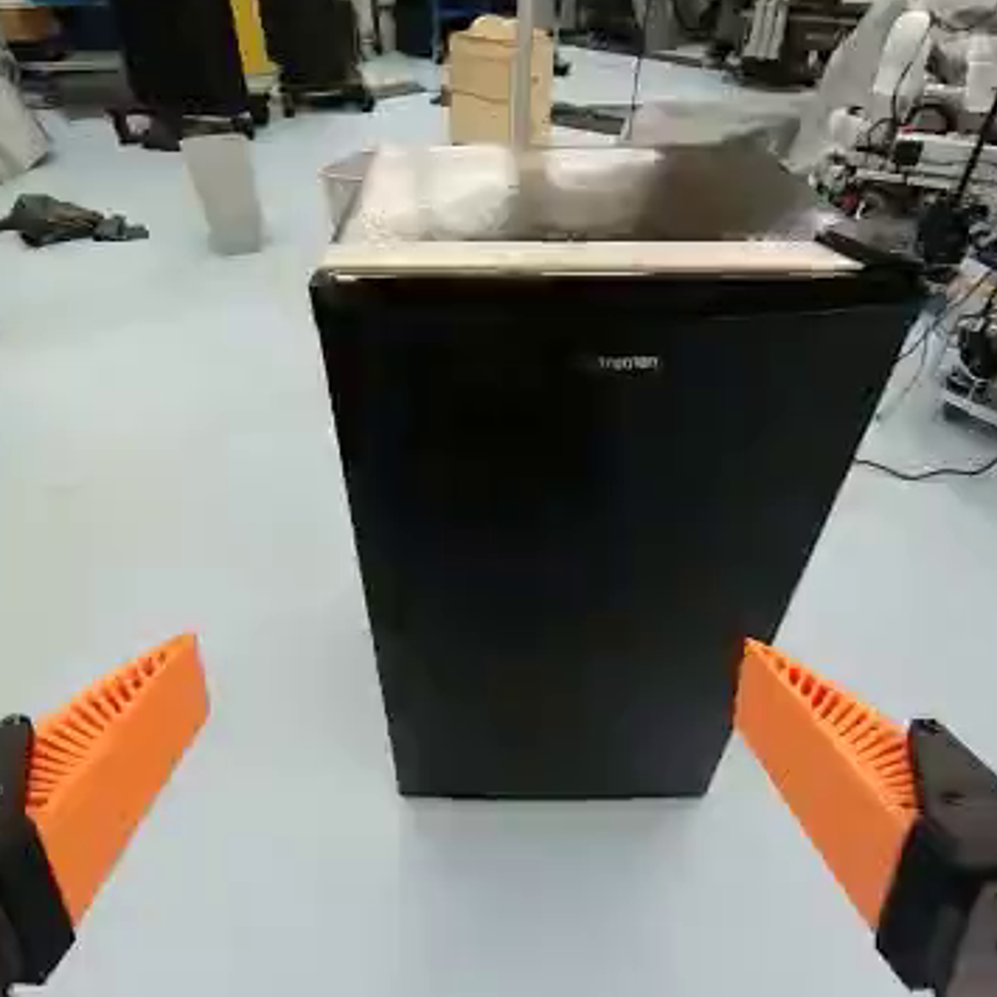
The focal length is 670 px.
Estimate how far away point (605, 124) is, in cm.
451.2
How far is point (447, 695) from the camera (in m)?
0.82
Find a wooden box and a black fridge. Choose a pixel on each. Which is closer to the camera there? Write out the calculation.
Wooden box: pixel (492, 77), depth ≈ 332.9 cm
Black fridge: pixel (591, 506), depth ≈ 62.5 cm
Depths: 62.5 < 332.9
Closer: black fridge
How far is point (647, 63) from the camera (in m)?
6.32
